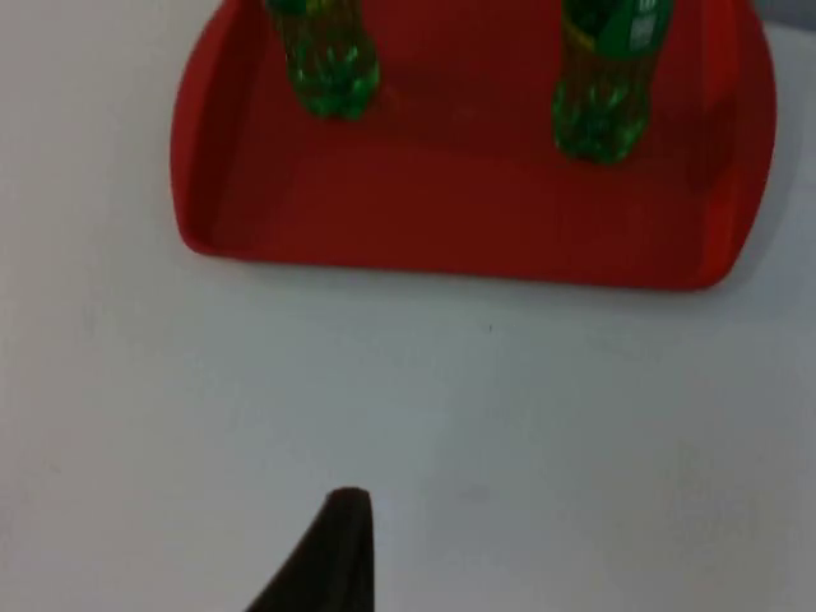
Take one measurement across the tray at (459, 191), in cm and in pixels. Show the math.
Physical size: about 38.2 cm
Edges: (171, 144), (773, 144)
Size in the image = 773 - 171 = 602 px
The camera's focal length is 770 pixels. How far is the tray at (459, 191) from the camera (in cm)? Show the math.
Distance = focal length * physical size / size in the image = 770 * 38.2 / 602 = 48.9 cm
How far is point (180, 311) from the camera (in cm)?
50.9
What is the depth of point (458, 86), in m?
0.546
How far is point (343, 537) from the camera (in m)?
0.096
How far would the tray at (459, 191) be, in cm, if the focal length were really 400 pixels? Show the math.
Distance = focal length * physical size / size in the image = 400 * 38.2 / 602 = 25.4 cm
